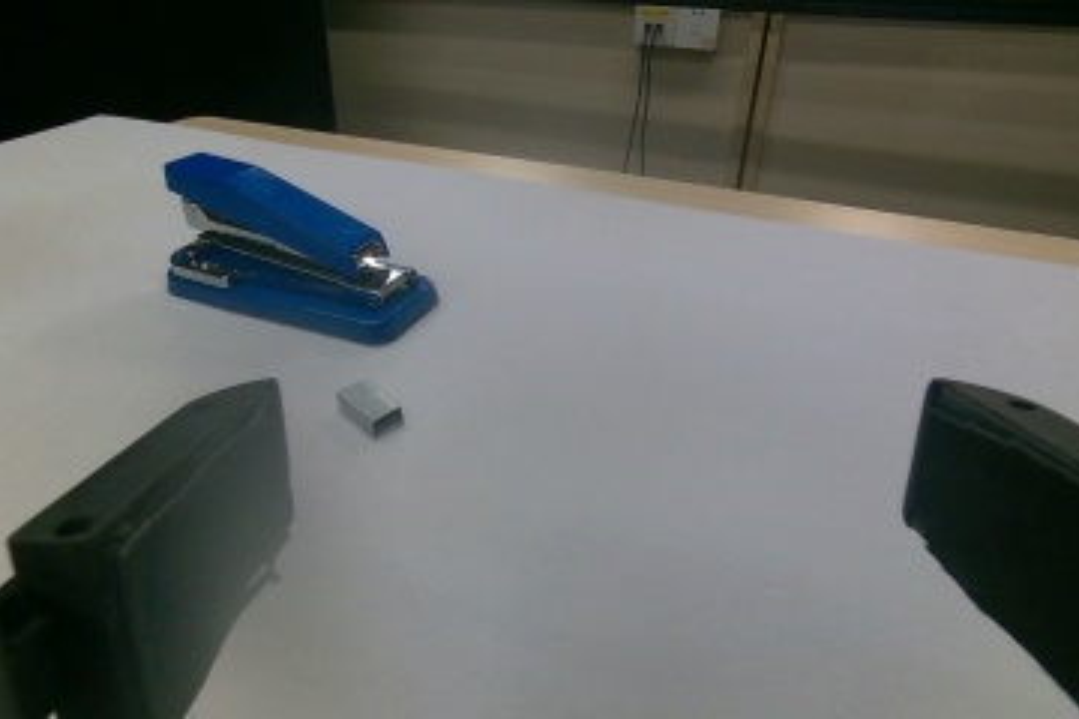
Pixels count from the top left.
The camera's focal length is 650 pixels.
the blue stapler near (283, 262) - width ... 58mm
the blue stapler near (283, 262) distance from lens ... 296mm
